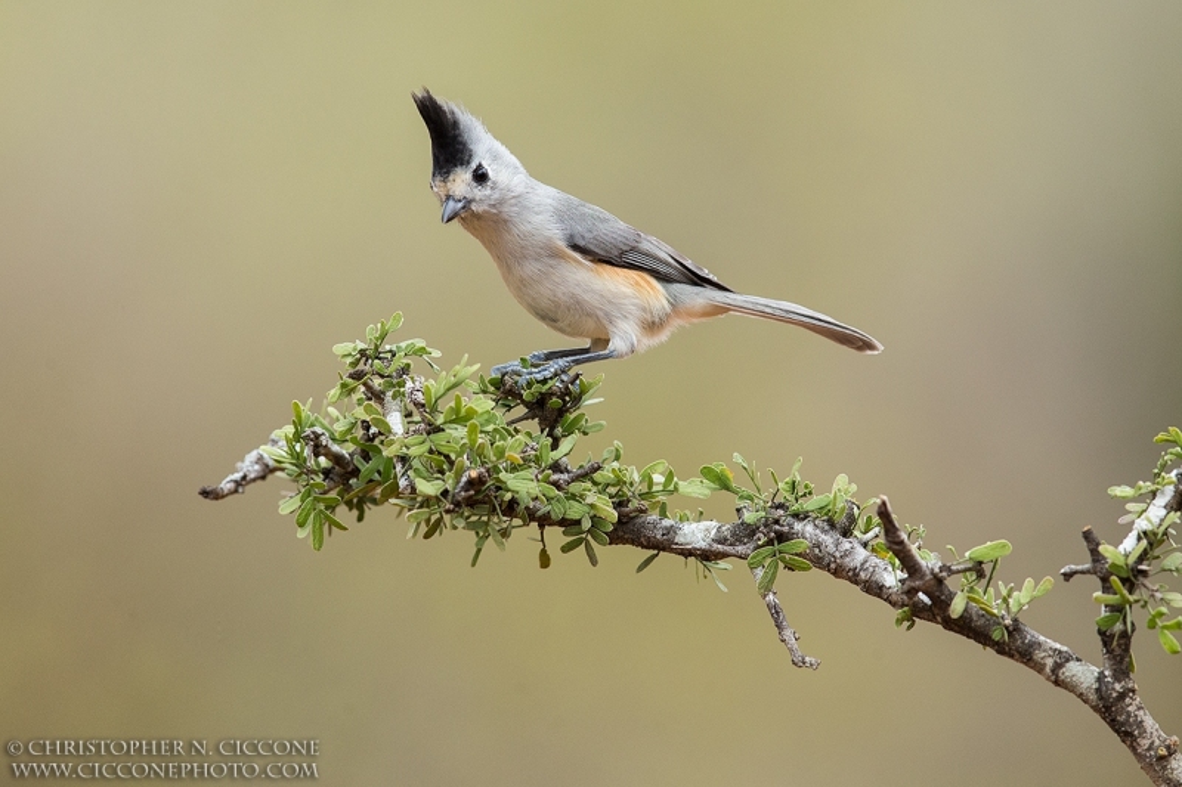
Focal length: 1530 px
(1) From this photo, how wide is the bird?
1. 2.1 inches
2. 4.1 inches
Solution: 1
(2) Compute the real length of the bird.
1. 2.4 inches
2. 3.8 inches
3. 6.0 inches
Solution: 3
